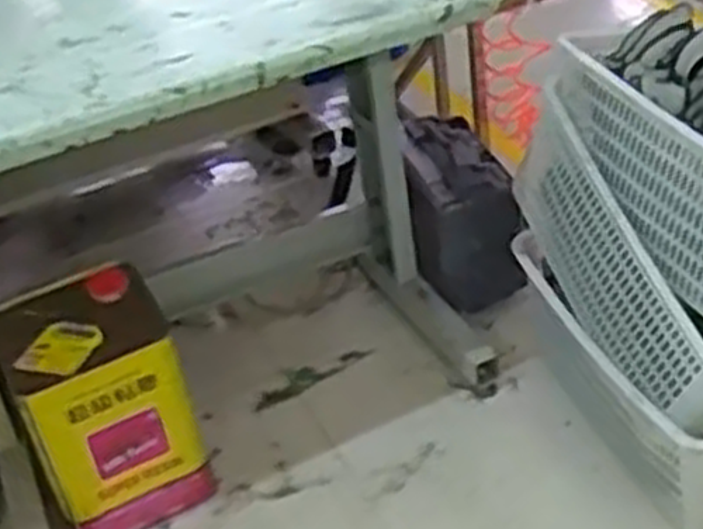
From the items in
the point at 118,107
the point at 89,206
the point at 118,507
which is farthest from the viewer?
the point at 89,206

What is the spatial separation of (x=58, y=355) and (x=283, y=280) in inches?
20.04

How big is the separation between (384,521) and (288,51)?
0.726 metres

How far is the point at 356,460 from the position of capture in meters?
1.758

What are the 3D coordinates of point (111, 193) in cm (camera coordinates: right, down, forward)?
(-52.7, -15.8, 239.9)

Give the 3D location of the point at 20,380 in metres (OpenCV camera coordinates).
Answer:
(-0.456, 0.158, 1.527)

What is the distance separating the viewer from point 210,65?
1392 mm

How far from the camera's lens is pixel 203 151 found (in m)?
2.516

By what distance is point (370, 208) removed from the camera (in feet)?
6.490

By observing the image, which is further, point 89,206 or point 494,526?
point 89,206

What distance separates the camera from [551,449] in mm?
1697

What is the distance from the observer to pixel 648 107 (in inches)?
55.78

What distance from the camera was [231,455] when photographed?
70.50 inches

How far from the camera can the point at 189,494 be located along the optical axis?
5.527 feet

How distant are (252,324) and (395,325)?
263 mm

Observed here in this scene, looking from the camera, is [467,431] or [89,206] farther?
[89,206]

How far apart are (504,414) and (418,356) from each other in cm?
18.6

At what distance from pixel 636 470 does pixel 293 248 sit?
698mm

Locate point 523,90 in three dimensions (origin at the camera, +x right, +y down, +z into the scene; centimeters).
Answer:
(35.6, -35.9, 220.4)

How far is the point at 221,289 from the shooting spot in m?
1.909

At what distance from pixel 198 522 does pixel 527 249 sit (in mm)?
670

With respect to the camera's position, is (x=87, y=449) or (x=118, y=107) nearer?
(x=118, y=107)

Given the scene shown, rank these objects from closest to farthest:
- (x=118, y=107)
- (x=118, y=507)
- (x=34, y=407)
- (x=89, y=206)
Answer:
1. (x=118, y=107)
2. (x=34, y=407)
3. (x=118, y=507)
4. (x=89, y=206)
